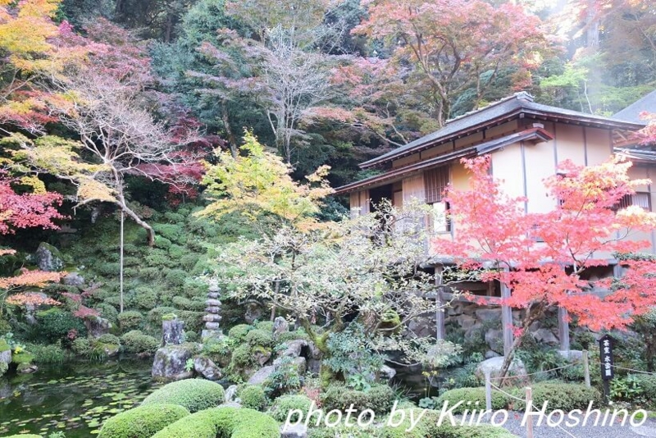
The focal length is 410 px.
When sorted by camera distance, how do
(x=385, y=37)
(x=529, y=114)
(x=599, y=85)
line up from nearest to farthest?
(x=529, y=114) < (x=385, y=37) < (x=599, y=85)

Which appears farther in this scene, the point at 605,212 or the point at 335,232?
the point at 335,232

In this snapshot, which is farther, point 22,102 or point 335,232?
point 22,102

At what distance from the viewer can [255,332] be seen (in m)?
10.6

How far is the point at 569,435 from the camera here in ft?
19.2

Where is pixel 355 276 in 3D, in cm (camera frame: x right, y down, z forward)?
(51, 107, 759)

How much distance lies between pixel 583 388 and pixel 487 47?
1389 cm

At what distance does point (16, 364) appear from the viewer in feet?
36.2

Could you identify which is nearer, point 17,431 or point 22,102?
point 17,431

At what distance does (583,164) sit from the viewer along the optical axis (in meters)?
10.6

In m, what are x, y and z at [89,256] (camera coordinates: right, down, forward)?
(-9.64, 1.51, 16.61)

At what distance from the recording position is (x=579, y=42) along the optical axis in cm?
2777

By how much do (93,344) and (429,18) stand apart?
52.9 feet

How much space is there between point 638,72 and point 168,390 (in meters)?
27.4

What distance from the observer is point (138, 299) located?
47.5ft

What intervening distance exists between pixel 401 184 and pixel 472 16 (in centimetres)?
742

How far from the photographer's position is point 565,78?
64.8ft

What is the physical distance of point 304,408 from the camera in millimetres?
6727

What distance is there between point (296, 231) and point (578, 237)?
6.93 meters

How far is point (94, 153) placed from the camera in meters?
17.0

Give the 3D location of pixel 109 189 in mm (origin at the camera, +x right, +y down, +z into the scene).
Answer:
(-7542, -1033, 14164)

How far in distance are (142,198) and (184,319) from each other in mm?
8782

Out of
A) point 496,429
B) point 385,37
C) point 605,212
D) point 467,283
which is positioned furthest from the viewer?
point 385,37
